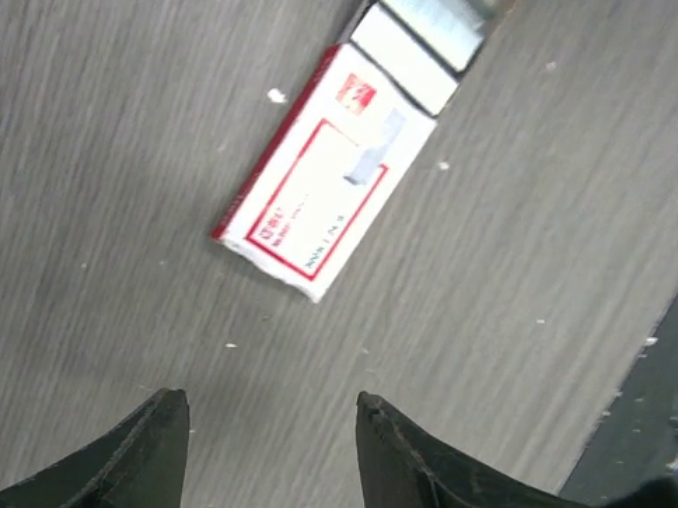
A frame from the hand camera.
Operator: Estimate how far the little white-and-red box located at <352, 135> sits to the left or right of the gripper tips. I need it in millimetres.
Robot: Right: 25 mm
Operator: Determine the axial distance between the fingertips and the little white-and-red box located at <352, 135>. I need it in millimetres.
Robot: 70 mm
